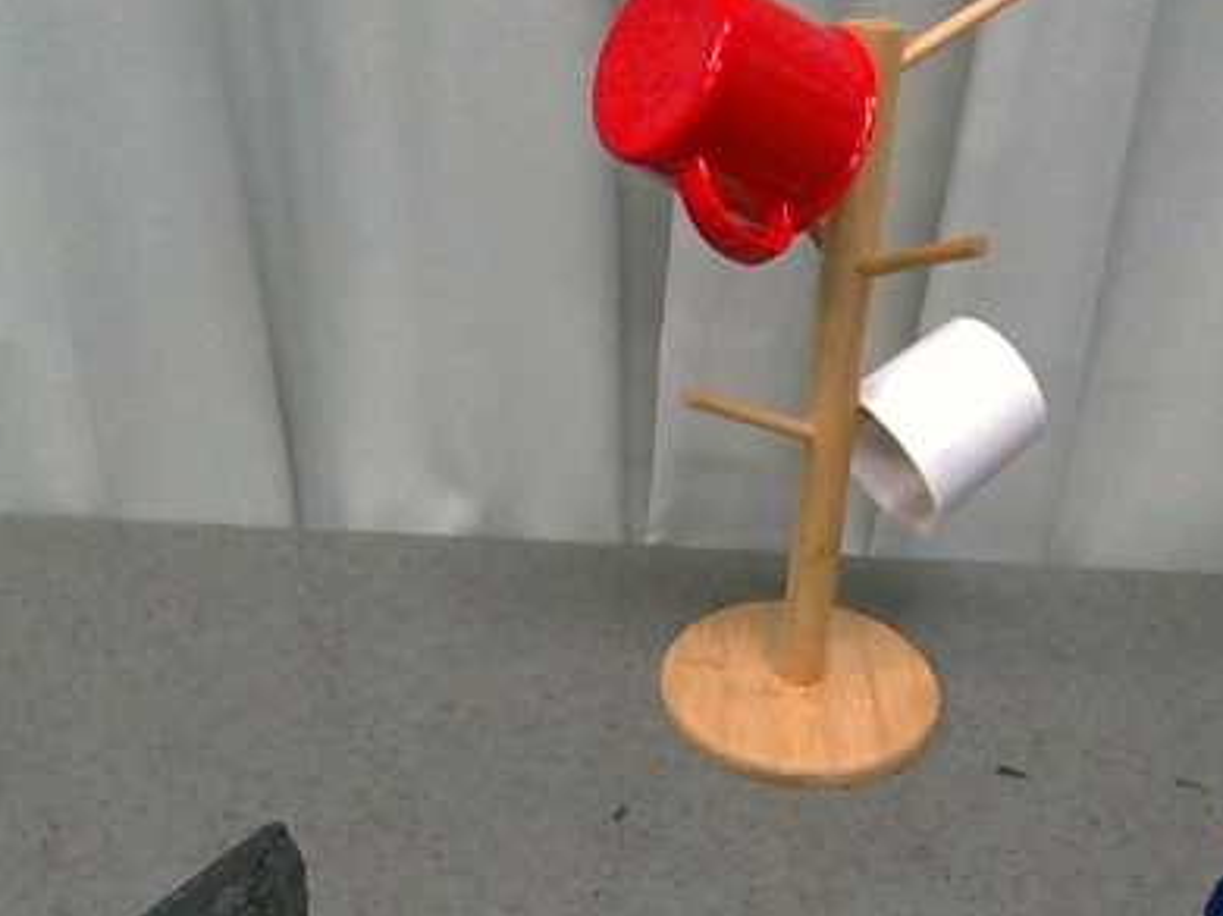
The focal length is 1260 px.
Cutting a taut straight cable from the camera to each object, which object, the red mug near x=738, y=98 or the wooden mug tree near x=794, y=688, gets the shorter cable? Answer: the red mug
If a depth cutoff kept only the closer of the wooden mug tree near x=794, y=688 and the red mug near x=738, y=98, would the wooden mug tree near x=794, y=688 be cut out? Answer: yes
